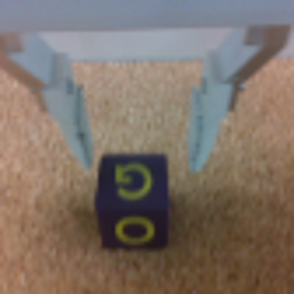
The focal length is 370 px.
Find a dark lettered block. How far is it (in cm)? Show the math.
Location: (131, 204)
Endpoints: (131, 155), (131, 246)
Size in the image = 246 - 155 = 91 px
Actual size ≈ 4.6 cm
Depth = focal length · actual size / size in the image = 370 · 4.6 / 91 = 18.7 cm
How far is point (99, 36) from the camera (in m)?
0.299
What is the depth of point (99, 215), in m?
0.175
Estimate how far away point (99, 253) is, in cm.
19.6
